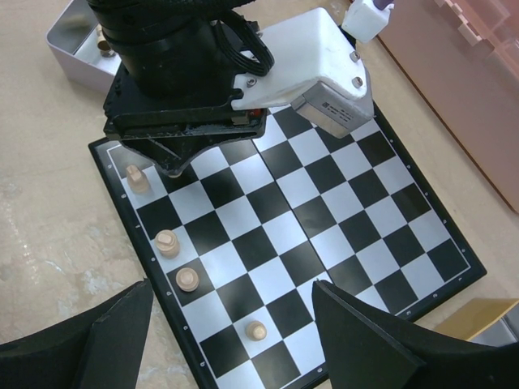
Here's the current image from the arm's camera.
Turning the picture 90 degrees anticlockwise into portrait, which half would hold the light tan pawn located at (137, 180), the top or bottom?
bottom
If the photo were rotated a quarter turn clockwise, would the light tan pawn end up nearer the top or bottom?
top
